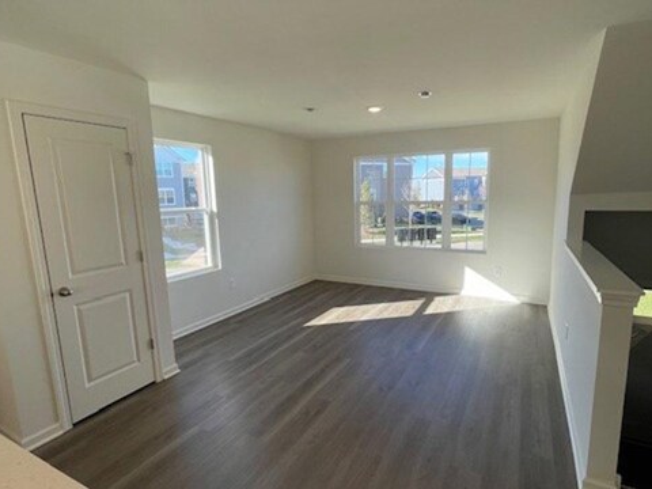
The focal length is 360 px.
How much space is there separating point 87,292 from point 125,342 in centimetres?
50

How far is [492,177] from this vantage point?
4625 mm

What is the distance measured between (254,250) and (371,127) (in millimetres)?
2289

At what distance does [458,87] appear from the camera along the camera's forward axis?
9.60ft

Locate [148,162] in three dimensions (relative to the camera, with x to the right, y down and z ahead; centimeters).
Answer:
(-137, -65, 296)

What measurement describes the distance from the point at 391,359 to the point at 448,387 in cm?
63

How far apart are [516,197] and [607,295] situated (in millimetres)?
3229

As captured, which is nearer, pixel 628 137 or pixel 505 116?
pixel 628 137

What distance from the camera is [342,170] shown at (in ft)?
19.0

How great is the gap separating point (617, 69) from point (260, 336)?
12.1 ft

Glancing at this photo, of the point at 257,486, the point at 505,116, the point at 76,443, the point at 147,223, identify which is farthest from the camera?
the point at 505,116

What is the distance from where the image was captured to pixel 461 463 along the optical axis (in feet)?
6.53

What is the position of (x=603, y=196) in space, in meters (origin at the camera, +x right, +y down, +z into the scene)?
(2.28, -0.39, 2.76)

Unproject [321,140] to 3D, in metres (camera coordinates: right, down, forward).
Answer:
(-0.05, -1.68, 5.87)

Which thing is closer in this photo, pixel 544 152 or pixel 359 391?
pixel 359 391

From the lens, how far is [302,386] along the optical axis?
9.53 ft

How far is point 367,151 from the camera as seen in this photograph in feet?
18.1

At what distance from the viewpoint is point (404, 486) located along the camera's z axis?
1.87 metres

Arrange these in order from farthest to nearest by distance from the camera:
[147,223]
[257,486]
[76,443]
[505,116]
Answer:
[505,116] > [147,223] > [76,443] > [257,486]

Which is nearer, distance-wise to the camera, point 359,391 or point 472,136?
point 359,391

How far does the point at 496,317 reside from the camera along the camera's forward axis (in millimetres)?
4169

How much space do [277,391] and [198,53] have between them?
2418mm

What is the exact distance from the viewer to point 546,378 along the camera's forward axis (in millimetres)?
2801
